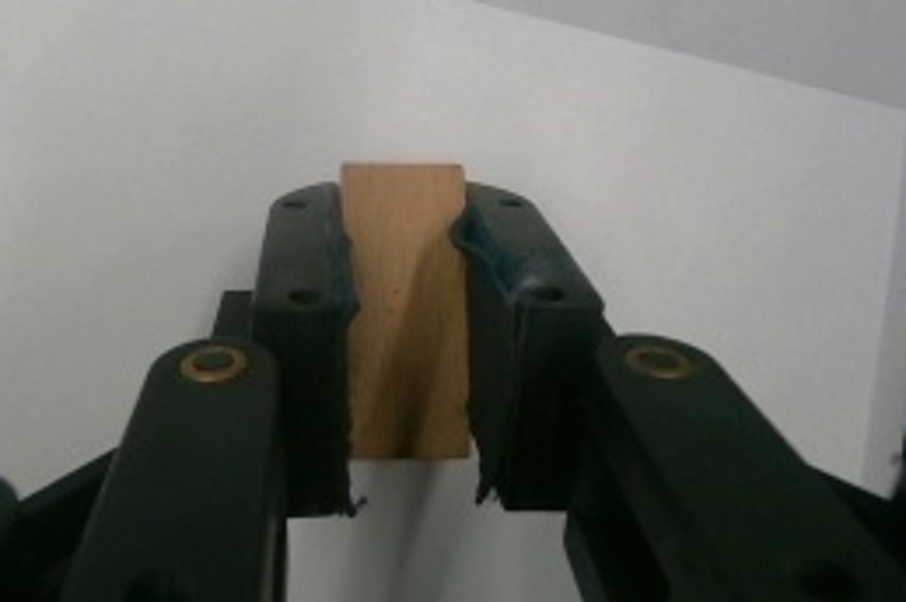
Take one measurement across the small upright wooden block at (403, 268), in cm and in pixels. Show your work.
Physical span ≈ 3.9 cm
Opposite edges: (401, 164), (409, 455)
Apparent span = √((409 − 401)² + (455 − 164)²) = 291 px
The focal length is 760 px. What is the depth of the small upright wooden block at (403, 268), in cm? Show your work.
Depth = focal length × physical span ÷ apparent span = 760 × 3.9 ÷ 291 = 10.2 cm
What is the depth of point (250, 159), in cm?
11.4
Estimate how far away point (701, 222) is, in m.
0.115
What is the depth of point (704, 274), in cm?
11.4
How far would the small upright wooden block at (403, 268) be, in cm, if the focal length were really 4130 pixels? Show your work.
Depth = focal length × physical span ÷ apparent span = 4130 × 3.9 ÷ 291 = 55.4 cm
